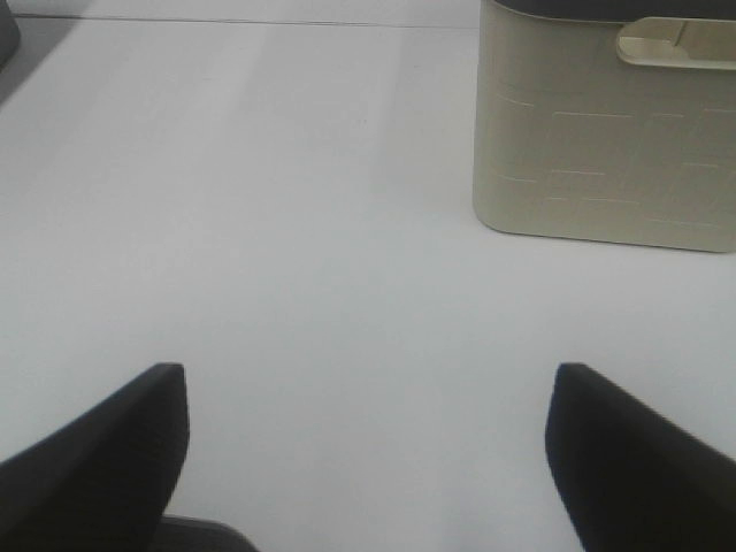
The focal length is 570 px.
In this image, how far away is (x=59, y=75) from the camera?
63.1 cm

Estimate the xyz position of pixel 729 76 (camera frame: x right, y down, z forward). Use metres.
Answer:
(0.198, -0.099, 0.318)

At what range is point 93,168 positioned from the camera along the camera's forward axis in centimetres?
53.3

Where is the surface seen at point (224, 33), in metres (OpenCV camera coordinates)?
(-0.167, -0.260, 0.676)

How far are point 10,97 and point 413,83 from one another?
0.422 meters

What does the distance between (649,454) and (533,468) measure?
29.0cm

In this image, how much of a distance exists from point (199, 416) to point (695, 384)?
0.325 metres

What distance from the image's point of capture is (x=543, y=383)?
38.6cm

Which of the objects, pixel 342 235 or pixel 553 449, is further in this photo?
pixel 342 235

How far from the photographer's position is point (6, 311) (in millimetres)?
433

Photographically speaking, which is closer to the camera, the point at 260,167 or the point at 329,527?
the point at 329,527

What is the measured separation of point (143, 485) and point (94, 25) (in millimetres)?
734

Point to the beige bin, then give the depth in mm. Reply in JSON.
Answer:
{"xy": [598, 138], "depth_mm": 371}

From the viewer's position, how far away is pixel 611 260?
45.0 centimetres

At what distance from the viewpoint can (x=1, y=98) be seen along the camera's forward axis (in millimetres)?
608

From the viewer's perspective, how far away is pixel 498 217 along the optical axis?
460mm

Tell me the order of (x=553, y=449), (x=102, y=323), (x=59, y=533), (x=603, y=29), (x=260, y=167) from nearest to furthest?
(x=59, y=533)
(x=553, y=449)
(x=603, y=29)
(x=102, y=323)
(x=260, y=167)

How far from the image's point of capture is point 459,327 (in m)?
0.416
